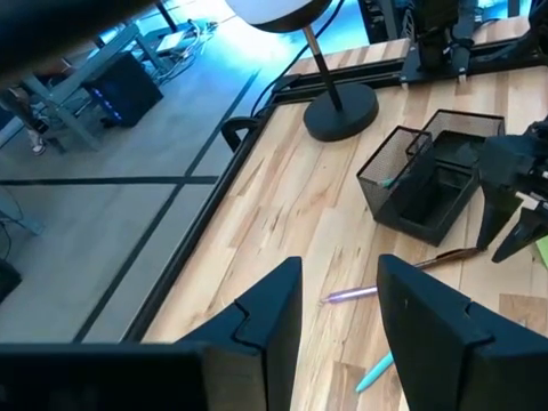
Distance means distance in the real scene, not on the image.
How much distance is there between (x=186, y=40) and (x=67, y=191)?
7.283 ft

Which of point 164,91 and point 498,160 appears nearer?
point 498,160

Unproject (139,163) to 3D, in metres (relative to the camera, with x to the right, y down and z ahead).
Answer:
(-1.028, -0.322, 2.968)

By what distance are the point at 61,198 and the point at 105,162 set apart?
17.30 inches

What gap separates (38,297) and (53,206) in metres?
1.00

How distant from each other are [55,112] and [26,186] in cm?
81.8

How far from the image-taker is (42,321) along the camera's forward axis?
215.8cm

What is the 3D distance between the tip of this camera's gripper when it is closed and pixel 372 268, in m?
0.41

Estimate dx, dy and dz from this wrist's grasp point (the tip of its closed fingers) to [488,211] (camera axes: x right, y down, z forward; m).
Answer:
(0.218, -0.013, 0.282)

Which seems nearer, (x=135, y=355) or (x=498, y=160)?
(x=135, y=355)

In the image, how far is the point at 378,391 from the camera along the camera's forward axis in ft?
1.28

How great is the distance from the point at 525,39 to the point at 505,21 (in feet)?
0.51

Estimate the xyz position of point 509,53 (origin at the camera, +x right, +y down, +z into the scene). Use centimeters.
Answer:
(41.8, -27.1, 61.6)

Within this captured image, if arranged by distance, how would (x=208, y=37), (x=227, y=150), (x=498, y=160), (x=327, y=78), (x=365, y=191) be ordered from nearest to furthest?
1. (x=498, y=160)
2. (x=365, y=191)
3. (x=327, y=78)
4. (x=227, y=150)
5. (x=208, y=37)

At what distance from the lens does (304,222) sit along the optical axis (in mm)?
604

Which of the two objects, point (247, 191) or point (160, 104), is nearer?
point (247, 191)

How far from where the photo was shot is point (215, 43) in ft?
13.69

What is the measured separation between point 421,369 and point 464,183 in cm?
49.1

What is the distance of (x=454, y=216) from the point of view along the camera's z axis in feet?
1.57

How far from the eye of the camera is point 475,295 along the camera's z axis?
406 millimetres

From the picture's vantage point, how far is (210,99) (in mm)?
3240

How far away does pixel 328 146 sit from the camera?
2.315 feet

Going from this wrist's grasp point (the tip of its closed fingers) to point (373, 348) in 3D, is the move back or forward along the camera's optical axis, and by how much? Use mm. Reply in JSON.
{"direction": "forward", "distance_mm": 313}

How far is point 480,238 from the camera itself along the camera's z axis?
403 mm

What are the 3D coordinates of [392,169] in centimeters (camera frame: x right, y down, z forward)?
(16.9, -5.1, 51.6)

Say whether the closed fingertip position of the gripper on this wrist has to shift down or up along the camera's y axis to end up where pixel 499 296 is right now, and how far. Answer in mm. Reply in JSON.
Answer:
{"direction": "down", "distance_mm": 83}

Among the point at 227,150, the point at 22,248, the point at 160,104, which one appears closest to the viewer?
the point at 227,150
